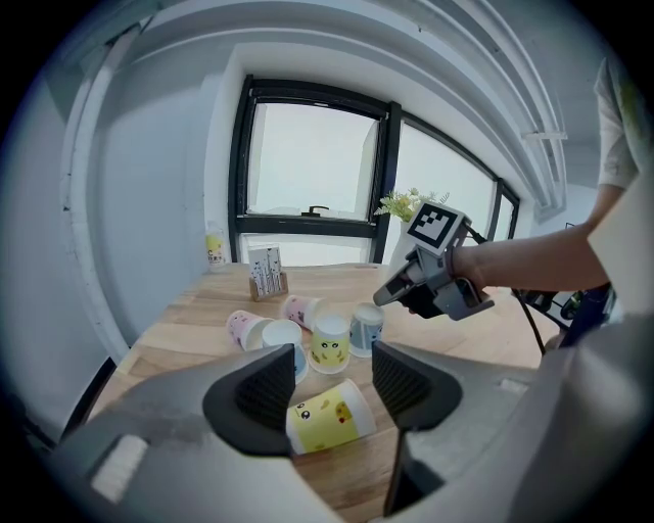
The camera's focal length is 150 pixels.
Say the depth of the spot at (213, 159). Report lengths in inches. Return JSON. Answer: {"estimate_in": 18.7}
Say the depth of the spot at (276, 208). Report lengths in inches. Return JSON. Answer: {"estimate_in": 34.6}
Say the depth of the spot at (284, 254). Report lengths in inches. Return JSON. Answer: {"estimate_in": 37.6}
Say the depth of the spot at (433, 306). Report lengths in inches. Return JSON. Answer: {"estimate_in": 8.5}
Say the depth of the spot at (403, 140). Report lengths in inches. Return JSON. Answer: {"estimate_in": 33.2}
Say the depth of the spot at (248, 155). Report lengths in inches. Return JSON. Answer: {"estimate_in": 27.6}
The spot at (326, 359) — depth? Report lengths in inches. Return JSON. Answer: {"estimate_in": 8.3}
